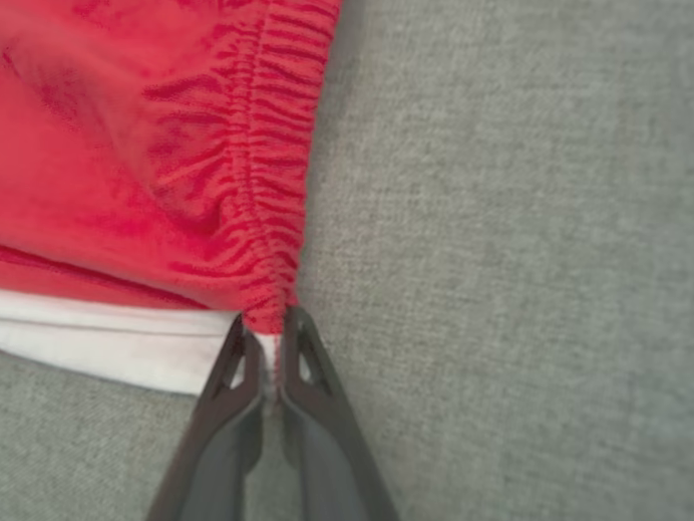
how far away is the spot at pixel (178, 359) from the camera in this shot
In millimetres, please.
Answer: 101mm.
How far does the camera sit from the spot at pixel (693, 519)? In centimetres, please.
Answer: 8cm.
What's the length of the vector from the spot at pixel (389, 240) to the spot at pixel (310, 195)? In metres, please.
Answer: 0.02m.
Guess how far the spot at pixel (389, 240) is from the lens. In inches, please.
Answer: 4in.
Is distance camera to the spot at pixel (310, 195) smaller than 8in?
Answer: Yes.
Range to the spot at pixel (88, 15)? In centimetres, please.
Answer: 13cm.
